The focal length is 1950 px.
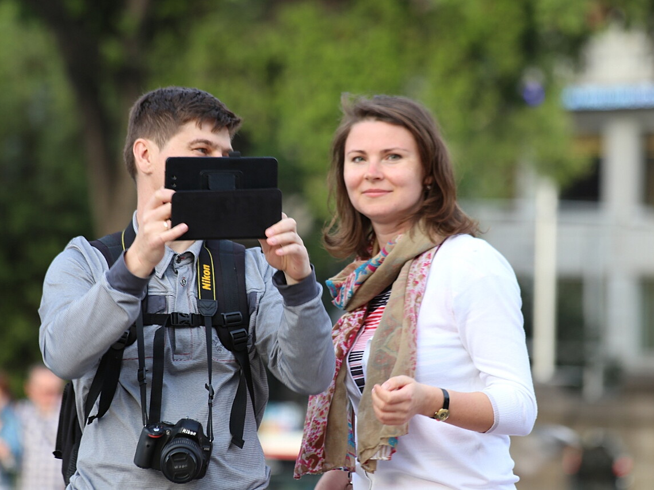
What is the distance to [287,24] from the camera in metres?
19.7

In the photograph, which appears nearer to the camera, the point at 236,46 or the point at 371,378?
the point at 371,378

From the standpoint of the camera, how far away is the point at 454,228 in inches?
216

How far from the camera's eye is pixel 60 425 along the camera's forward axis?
197 inches

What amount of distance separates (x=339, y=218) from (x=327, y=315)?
150 centimetres

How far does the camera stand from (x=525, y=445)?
25.8 m

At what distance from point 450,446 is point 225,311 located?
75 centimetres

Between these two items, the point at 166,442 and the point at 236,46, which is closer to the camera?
the point at 166,442

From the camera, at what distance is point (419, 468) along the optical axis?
520cm

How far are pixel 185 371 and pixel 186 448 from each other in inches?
13.5

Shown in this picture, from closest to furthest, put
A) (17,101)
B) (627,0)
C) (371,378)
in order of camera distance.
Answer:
(371,378)
(627,0)
(17,101)

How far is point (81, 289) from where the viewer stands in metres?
4.73

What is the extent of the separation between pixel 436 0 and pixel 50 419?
18.9 feet

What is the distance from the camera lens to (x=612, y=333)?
51711 mm

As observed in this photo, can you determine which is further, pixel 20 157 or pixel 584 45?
pixel 20 157

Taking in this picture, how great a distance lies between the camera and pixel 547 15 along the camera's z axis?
640 inches

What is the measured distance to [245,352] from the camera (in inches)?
191

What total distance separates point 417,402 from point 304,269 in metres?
0.43

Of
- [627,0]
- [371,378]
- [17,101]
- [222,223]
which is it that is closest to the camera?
[222,223]

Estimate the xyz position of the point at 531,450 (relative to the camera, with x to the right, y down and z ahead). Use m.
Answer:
(2.69, 2.70, 25.70)

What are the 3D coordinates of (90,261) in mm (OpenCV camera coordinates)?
(-589, 41, 4854)

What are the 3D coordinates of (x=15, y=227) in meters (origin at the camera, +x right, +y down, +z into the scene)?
(-4.56, -0.25, 28.61)

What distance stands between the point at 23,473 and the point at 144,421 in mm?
9942
